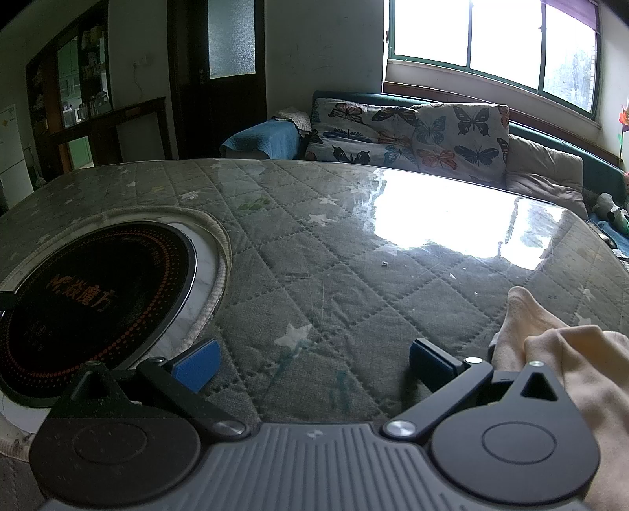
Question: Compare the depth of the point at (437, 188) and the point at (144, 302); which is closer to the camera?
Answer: the point at (144, 302)

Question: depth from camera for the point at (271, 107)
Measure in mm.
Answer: approx. 1792 mm

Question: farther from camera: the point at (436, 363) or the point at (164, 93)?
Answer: the point at (164, 93)

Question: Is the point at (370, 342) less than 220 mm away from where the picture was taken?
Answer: yes

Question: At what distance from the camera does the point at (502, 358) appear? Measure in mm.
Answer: approx. 145 mm

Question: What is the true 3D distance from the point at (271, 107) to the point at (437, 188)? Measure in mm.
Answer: approx. 1833 mm

